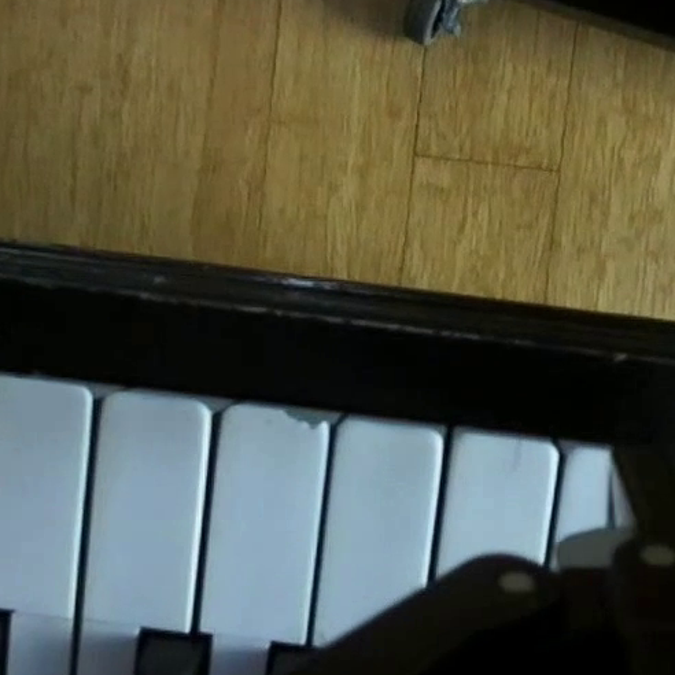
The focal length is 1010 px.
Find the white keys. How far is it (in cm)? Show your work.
Pixel: (379, 511)
Opposite edges: (324, 530), (432, 543)
Apparent span = sqrt((432 - 324)^2 + (543 - 530)^2) = 109 px
Physical span: about 2.2 cm
Distance from the camera = focal length * physical span / apparent span = 1010 * 2.2 / 109 = 20.4 cm
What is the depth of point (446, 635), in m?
0.11
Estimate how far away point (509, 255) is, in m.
0.94
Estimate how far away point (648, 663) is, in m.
0.10
